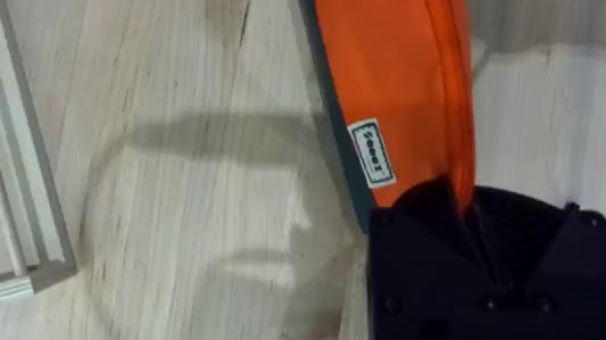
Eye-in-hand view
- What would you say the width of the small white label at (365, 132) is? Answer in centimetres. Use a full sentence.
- The physical width of the small white label at (365, 132) comes out to 1.5 cm.
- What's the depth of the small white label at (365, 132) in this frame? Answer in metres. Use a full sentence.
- Along the camera's viewing axis, the small white label at (365, 132) is 0.220 m out.
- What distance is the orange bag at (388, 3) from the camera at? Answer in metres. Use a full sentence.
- The orange bag at (388, 3) is at a depth of 0.202 m.
